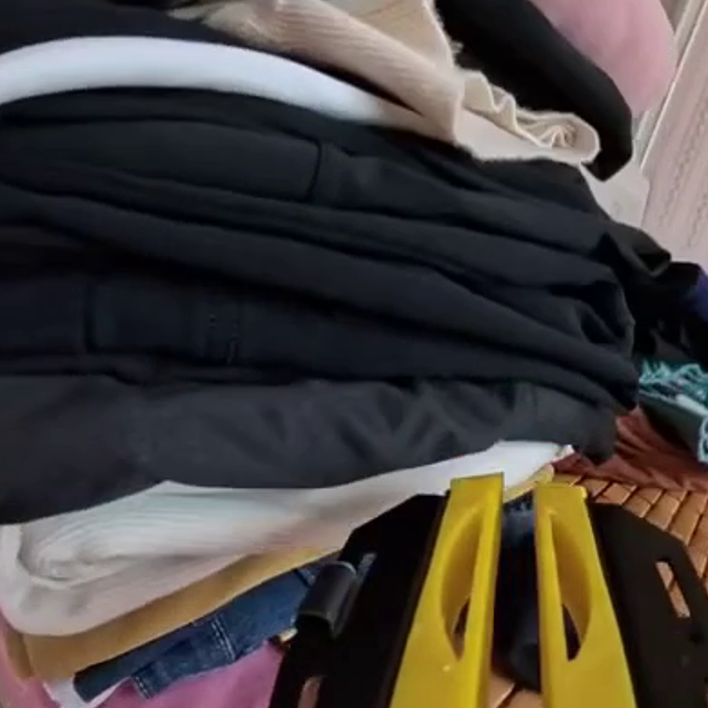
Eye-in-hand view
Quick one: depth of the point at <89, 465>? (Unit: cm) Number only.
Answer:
14.6
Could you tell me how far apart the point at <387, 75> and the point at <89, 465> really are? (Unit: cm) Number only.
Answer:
15.4
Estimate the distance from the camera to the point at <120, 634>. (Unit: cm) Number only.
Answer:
19.9
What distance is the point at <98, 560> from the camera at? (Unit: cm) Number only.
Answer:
15.9
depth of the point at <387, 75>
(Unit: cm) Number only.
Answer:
17.3
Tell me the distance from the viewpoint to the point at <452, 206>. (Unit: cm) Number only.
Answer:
18.6
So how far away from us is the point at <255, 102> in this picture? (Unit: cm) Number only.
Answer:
16.3
